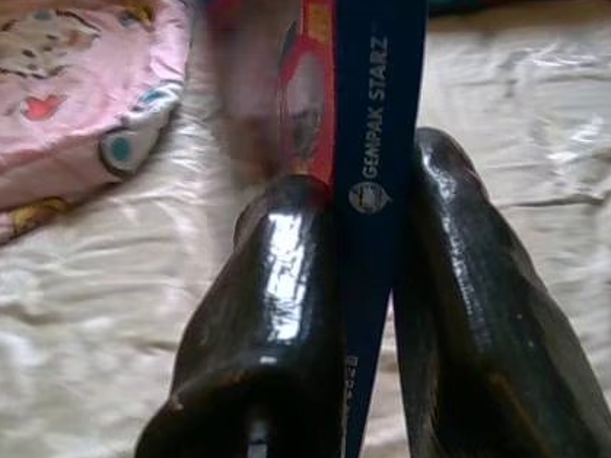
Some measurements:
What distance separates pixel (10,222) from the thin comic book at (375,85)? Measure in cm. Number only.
68.0
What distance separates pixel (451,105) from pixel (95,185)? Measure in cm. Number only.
47.9
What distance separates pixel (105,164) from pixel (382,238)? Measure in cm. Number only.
68.5
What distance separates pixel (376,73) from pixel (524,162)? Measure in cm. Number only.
68.4
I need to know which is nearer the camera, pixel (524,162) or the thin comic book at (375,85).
thin comic book at (375,85)
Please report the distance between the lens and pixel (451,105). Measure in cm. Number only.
81.0
